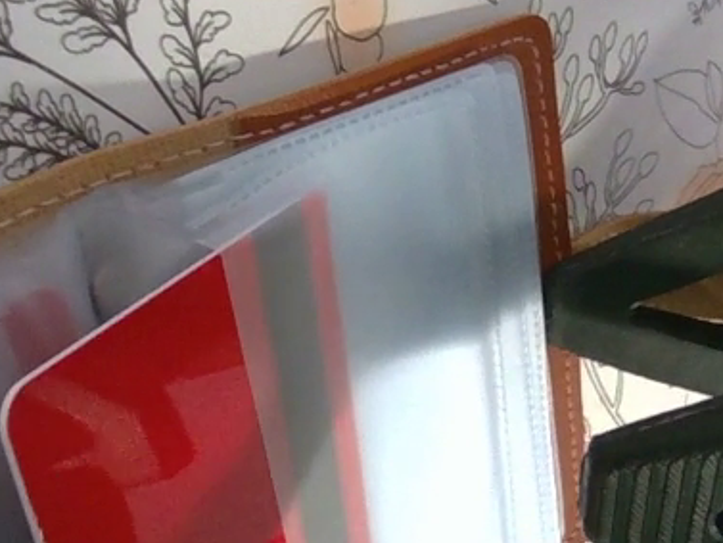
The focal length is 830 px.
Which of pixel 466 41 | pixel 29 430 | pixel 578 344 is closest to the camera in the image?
pixel 29 430

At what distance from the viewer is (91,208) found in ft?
0.30

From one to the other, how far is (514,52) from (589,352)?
0.05m

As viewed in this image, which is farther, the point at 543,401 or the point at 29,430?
the point at 543,401

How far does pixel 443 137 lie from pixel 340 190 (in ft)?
0.07

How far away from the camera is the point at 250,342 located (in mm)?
93

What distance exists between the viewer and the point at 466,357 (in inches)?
5.23

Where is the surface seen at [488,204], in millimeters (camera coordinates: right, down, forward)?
(19, -10, 129)

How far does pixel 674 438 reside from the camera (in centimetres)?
9.7

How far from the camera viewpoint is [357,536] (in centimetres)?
12.0

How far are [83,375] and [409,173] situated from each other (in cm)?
5.8

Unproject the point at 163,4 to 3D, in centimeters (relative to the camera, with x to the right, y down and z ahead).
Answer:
(-2.3, -3.1, 9.6)

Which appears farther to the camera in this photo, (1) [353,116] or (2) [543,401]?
(2) [543,401]

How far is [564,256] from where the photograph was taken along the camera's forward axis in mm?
149

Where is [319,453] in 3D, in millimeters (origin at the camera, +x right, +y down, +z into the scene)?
(-6, 24, 109)

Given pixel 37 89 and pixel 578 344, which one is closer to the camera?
pixel 37 89

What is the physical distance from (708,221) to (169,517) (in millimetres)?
95

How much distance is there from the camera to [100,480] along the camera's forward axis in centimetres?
7.8

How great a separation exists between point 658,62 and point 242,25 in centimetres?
8.8

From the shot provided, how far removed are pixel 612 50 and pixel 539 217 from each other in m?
0.03

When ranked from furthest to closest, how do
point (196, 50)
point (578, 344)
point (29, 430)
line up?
point (578, 344) > point (196, 50) > point (29, 430)

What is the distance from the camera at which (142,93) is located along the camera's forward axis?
9.7 cm

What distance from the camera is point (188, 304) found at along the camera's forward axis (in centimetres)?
8.4
